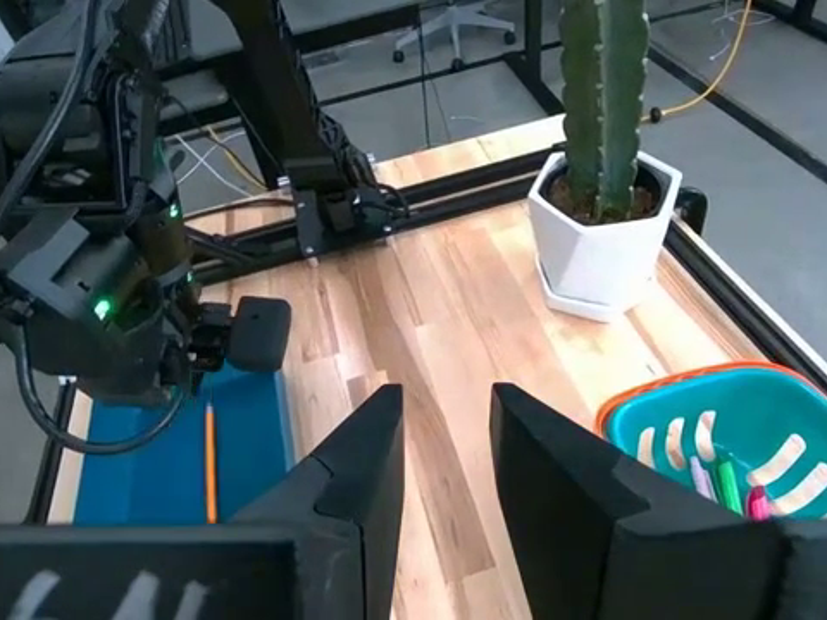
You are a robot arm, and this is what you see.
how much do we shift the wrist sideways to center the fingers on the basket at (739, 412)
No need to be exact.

right 11 inches

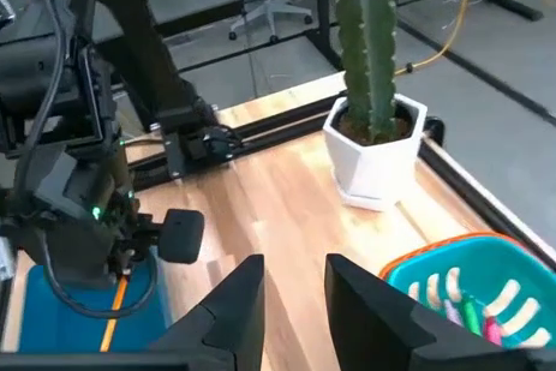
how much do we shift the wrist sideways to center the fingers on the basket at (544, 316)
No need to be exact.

right 12 inches

